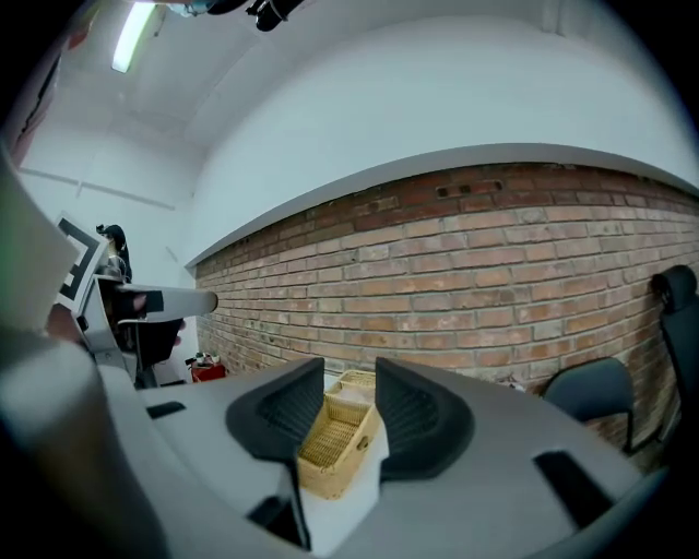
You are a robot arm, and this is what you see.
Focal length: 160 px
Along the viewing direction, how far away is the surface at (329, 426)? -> 29.4 centimetres
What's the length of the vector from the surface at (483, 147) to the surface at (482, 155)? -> 3.4 centimetres
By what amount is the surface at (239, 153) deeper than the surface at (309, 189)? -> 36.8 centimetres
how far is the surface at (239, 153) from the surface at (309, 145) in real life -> 80.5 centimetres
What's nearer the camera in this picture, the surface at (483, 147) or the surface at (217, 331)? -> the surface at (483, 147)
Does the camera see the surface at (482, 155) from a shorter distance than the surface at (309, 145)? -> yes
